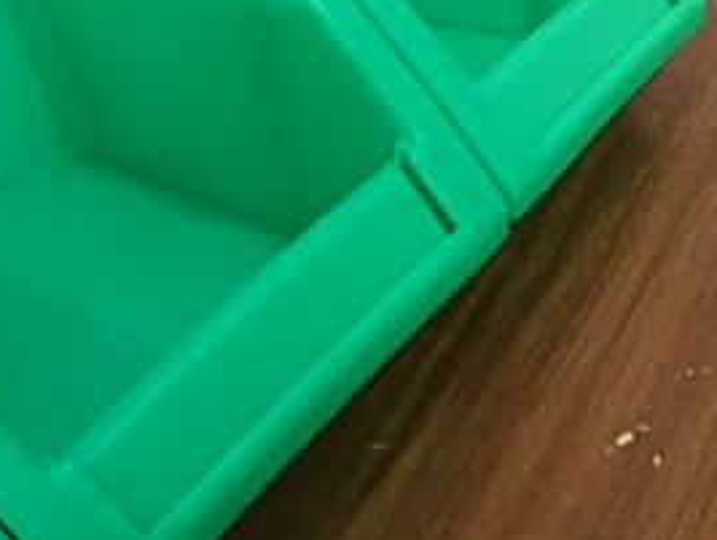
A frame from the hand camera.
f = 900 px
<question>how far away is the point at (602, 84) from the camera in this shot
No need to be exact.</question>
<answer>22 cm</answer>
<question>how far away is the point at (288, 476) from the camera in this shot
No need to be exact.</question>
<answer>19 cm</answer>
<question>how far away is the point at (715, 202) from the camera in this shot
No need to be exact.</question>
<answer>24 cm</answer>
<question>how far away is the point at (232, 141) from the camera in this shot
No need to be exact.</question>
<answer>23 cm</answer>
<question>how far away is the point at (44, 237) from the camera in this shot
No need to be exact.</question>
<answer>26 cm</answer>
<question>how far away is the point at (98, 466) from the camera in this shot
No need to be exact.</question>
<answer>14 cm</answer>
